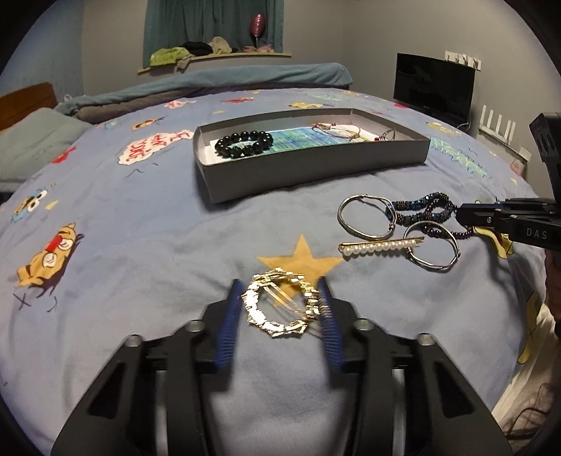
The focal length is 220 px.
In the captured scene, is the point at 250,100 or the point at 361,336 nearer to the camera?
the point at 361,336

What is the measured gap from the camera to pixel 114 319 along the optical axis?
0.297 feet

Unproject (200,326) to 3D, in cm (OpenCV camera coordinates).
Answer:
(-3.1, 3.7, 7.4)

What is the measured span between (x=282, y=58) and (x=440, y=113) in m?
1.729

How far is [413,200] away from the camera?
0.176 meters

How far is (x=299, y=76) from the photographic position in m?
1.014

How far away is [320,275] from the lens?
0.413 feet

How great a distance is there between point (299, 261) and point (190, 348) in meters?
0.085

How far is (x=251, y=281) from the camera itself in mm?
120

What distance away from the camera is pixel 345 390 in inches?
3.02

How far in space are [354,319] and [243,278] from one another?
0.219 feet

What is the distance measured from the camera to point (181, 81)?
841 mm

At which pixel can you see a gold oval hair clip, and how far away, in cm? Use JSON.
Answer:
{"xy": [281, 303], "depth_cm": 11.3}

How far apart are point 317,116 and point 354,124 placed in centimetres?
8.0

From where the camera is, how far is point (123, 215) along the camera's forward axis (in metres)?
0.172

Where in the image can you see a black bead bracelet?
(244, 142)

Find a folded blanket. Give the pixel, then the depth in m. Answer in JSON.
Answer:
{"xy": [210, 84], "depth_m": 0.910}

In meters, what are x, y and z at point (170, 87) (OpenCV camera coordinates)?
(-0.570, -0.745, 0.825)

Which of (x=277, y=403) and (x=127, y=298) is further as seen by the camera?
(x=127, y=298)

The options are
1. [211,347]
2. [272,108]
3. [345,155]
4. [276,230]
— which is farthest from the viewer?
[272,108]

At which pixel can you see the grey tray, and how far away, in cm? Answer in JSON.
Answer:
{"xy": [316, 167], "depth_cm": 19.2}

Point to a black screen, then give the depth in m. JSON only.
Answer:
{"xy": [433, 88], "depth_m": 1.003}
